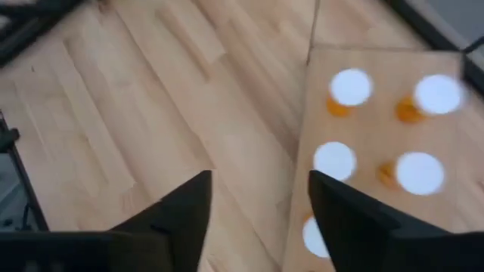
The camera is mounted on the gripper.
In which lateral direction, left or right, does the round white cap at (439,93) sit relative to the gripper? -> Right
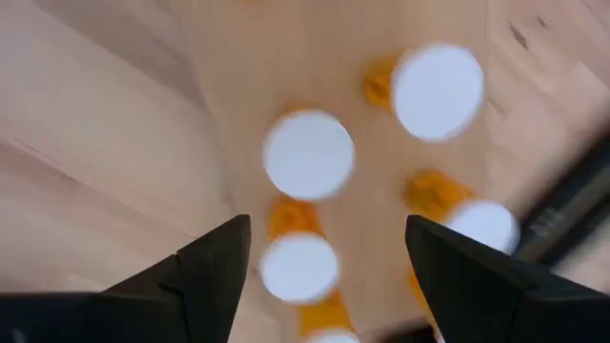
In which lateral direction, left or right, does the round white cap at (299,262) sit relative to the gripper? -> Left
